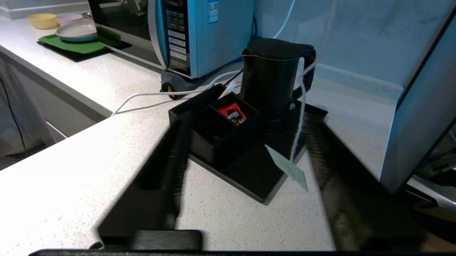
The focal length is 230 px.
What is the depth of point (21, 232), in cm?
34.8
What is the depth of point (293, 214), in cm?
39.3
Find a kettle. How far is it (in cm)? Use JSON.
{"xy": [271, 55], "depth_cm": 45.4}
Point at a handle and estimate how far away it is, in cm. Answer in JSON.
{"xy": [307, 50], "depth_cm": 49.8}
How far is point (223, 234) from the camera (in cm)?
36.5
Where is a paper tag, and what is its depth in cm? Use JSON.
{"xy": [214, 13], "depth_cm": 65.2}
